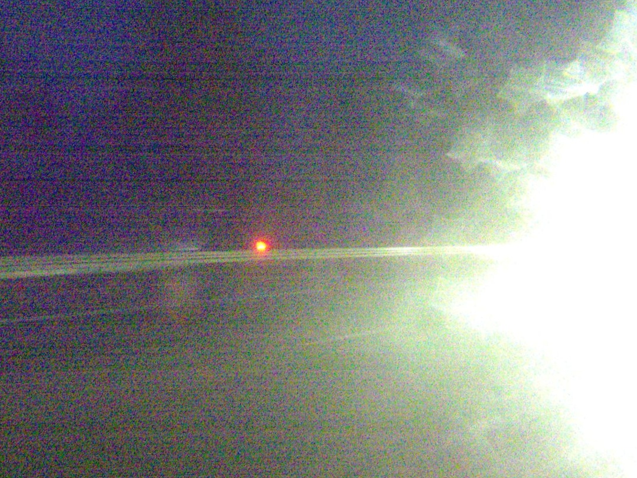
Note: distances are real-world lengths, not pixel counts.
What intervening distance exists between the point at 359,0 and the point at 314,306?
354 inches

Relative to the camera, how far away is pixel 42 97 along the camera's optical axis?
65816mm

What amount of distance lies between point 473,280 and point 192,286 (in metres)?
7.24

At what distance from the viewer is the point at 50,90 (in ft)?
217

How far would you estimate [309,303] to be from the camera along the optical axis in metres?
10.5

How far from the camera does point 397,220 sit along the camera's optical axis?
61296mm

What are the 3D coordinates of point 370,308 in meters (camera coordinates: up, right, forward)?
(-1.12, 0.86, 10.08)

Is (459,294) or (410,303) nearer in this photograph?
(410,303)

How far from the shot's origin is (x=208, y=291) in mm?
11910

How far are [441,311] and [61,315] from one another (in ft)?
19.9

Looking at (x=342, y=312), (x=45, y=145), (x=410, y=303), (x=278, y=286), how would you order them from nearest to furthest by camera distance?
(x=342, y=312) < (x=410, y=303) < (x=278, y=286) < (x=45, y=145)

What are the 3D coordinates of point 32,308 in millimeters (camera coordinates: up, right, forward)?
(-1081, -4556, 8991)

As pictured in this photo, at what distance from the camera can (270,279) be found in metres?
15.1

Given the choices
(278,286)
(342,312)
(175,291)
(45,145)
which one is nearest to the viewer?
(342,312)

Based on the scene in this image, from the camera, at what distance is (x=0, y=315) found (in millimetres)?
8249

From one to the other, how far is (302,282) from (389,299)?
10.6ft

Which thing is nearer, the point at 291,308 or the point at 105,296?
the point at 291,308

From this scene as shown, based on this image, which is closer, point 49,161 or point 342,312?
point 342,312

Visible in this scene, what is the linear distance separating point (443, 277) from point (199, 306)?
27.6 ft

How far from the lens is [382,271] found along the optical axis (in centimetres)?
1803

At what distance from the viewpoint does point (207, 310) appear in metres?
9.25

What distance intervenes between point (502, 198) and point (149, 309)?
2851 inches

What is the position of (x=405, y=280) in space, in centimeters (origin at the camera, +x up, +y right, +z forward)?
(-101, 218, 1518)
